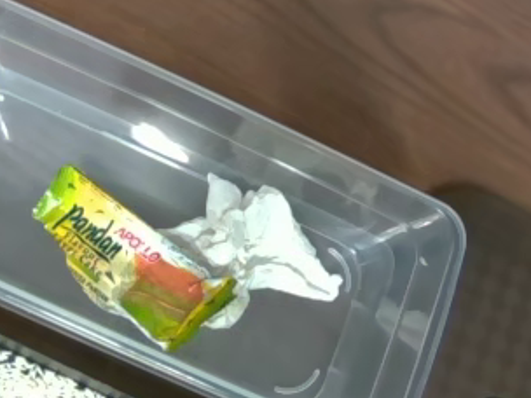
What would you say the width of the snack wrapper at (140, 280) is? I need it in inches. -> 2.1 in
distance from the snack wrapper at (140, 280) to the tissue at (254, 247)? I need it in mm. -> 70 mm
